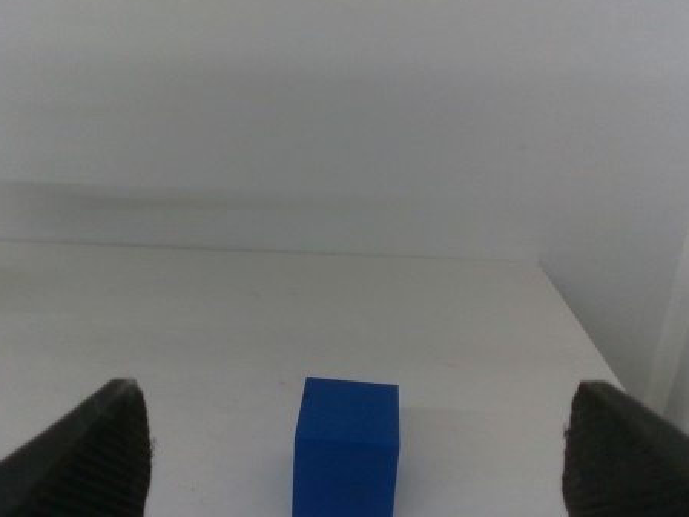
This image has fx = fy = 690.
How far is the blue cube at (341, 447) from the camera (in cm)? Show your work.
Physical size ≈ 4.9 cm
Edge pixels: (293, 446), (398, 450)
Size in pixels = √((398 - 293)² + (450 - 446)²) = 105 px
Depth = focal length × physical size / size in pixels = 690 × 4.9 / 105 = 32.2 cm
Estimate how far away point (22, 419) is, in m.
0.41
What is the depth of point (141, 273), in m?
0.61
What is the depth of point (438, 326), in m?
0.54
